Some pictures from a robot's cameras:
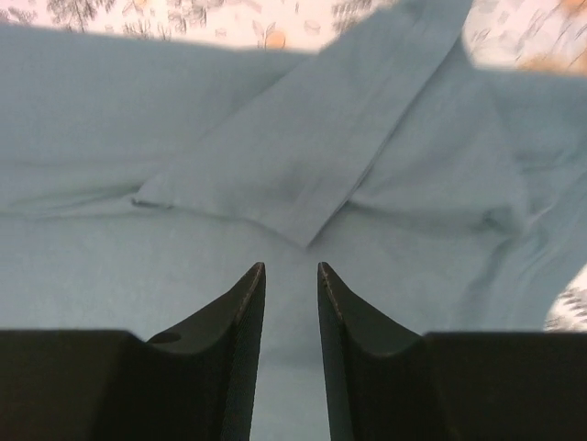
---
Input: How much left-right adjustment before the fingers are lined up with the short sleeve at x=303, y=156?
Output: 0.007 m to the right
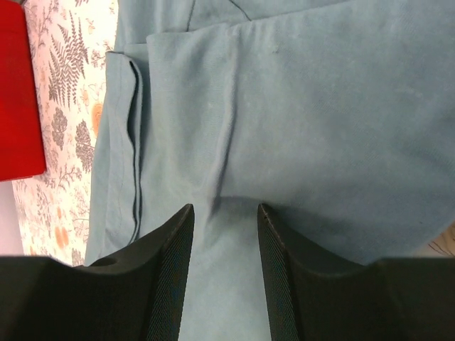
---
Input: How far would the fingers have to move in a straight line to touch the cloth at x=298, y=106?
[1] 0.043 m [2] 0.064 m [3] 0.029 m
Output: 2
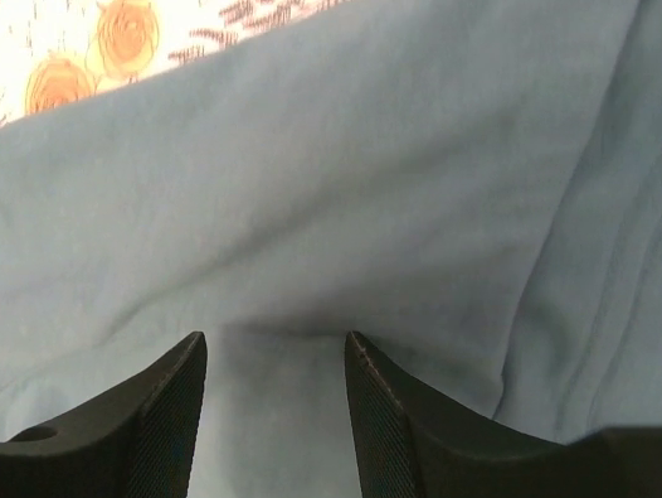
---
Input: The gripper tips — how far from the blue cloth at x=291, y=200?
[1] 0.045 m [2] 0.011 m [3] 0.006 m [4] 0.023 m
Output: 1
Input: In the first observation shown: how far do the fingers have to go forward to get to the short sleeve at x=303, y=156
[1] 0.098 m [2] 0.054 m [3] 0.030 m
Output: 1
